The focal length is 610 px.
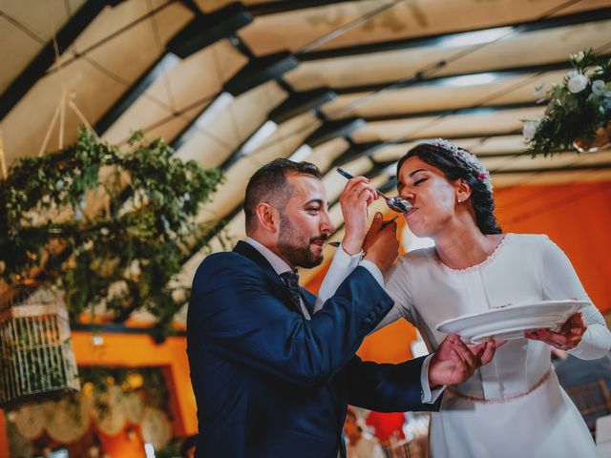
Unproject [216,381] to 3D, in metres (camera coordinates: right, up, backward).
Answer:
(-0.20, -0.34, -1.36)

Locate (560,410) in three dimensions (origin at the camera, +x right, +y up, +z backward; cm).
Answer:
(67, -48, -160)

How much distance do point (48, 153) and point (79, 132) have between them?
0.17 metres

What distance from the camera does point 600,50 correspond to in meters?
6.62

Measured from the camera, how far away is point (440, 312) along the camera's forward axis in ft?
5.65

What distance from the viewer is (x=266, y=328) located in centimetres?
127

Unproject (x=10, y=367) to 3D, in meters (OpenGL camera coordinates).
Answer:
(-1.28, -0.60, -2.65)

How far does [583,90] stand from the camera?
3008 mm

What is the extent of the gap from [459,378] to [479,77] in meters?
6.47

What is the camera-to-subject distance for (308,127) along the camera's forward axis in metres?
9.67

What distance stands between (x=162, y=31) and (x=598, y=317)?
5.58 m

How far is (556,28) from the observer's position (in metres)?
6.03

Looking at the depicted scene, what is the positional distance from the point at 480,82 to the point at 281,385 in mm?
6744

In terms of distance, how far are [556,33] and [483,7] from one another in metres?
1.03

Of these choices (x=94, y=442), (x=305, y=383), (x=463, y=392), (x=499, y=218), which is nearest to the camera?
(x=305, y=383)

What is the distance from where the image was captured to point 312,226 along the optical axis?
1.61m

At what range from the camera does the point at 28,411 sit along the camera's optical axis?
814cm

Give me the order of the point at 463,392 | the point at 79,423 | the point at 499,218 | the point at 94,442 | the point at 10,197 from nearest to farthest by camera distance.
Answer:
the point at 463,392, the point at 10,197, the point at 79,423, the point at 94,442, the point at 499,218

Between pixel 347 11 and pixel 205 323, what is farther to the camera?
pixel 347 11

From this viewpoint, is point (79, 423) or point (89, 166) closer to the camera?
point (89, 166)

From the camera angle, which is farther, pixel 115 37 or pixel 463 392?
pixel 115 37

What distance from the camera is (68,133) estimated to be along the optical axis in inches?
249

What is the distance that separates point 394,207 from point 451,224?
0.84 ft
